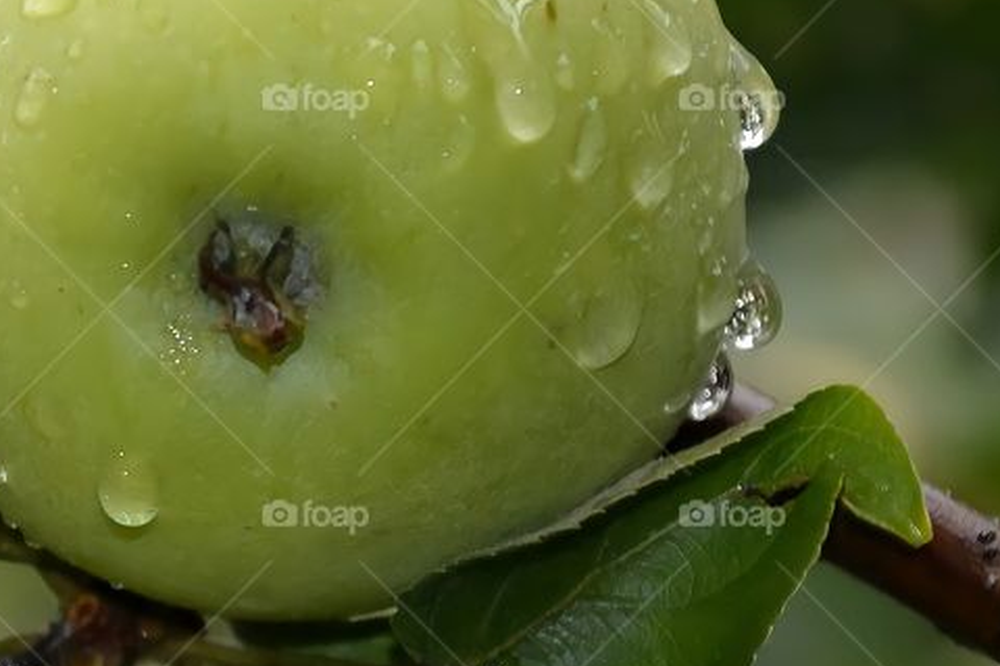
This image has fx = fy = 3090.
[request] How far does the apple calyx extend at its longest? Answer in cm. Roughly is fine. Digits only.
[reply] 1
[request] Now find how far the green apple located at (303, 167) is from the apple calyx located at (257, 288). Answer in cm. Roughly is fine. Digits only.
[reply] 1
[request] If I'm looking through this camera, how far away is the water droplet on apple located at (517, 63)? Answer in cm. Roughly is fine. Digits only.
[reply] 21
